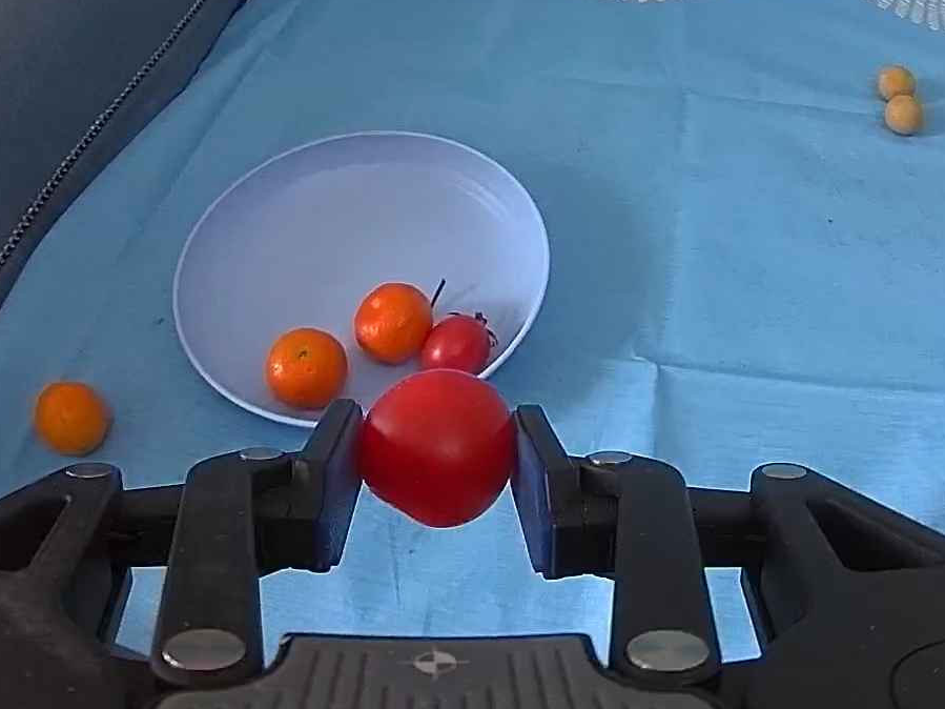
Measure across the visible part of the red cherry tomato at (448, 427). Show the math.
Actual span ≈ 2.5 cm
Edges: (400, 509), (477, 379)
Span in the image = √((477 - 400)² + (509 - 379)²) = 151 px
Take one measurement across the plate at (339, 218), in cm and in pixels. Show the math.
Actual span ≈ 19.7 cm
Edges: (174, 321), (541, 220)
Span in the image = √((541 - 174)² + (321 - 220)²) = 381 px
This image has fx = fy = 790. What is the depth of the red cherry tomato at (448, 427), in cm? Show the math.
Depth = focal length · actual span / span in the image = 790 · 2.5 / 151 = 13.1 cm
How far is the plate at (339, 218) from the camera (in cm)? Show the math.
Depth = focal length · actual span / span in the image = 790 · 19.7 / 381 = 40.8 cm
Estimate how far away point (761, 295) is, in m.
0.386
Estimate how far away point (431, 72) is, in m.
0.540
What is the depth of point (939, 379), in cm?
33.1
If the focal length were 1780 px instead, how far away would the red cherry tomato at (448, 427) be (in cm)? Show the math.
Depth = focal length · actual span / span in the image = 1780 · 2.5 / 151 = 29.5 cm
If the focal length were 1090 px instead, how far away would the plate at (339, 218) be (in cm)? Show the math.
Depth = focal length · actual span / span in the image = 1090 · 19.7 / 381 = 56.4 cm
